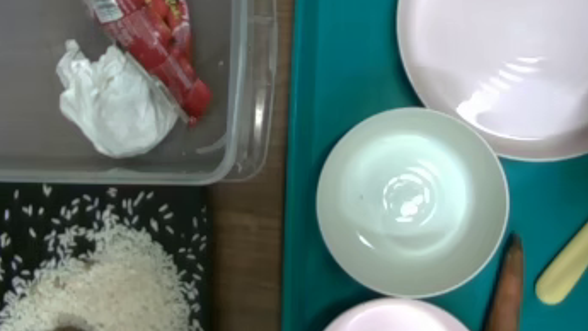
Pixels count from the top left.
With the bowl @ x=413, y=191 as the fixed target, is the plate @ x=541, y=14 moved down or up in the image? down
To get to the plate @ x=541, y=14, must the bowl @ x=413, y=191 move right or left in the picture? right
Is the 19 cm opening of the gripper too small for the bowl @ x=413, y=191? No
